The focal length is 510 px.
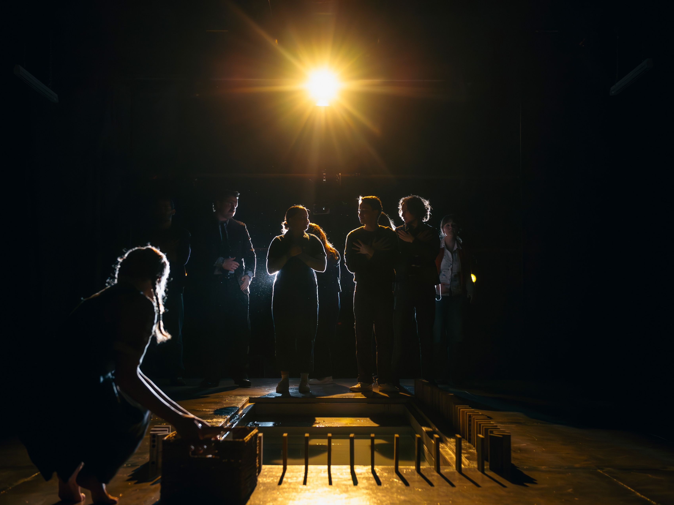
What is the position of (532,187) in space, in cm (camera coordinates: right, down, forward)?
(221, -74, 582)

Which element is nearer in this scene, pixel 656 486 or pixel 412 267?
pixel 656 486

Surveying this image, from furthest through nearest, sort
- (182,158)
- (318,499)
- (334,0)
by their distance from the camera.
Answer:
(182,158), (334,0), (318,499)

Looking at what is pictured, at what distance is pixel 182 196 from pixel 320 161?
161 centimetres

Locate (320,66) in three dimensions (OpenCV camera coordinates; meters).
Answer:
(-0.18, -2.01, 5.54)

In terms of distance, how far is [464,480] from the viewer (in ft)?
7.46

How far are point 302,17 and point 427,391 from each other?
3.70m

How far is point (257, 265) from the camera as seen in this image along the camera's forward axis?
5.84 m

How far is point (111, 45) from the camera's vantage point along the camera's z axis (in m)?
5.39

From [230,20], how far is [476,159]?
10.0ft

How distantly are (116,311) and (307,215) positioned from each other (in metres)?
2.71

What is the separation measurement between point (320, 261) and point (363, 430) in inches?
52.9

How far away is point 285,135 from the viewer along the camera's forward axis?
19.5 ft

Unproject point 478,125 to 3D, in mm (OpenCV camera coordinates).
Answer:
(1647, -1469, 5947)

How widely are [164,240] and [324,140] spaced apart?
2147 millimetres

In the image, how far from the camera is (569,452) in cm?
276

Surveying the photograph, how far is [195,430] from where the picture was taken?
1.79 meters

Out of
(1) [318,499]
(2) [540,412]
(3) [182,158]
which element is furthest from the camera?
(3) [182,158]

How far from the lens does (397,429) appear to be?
12.4 ft

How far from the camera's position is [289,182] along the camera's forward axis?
5.92m

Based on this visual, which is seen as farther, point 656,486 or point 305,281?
point 305,281

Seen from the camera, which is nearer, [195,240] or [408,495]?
[408,495]

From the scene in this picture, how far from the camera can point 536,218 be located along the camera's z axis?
5.80 metres
